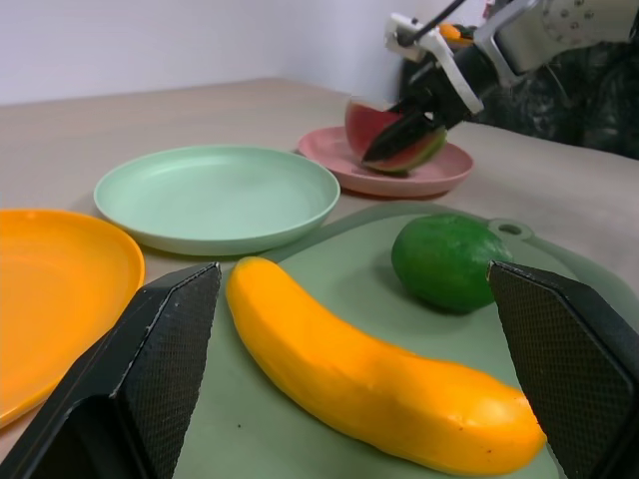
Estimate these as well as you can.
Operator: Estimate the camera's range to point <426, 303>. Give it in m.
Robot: 0.243 m
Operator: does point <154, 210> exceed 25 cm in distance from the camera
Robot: yep
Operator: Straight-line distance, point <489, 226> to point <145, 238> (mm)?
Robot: 269 mm
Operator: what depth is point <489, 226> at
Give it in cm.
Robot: 33.1 cm
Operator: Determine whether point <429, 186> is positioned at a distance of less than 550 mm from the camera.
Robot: yep
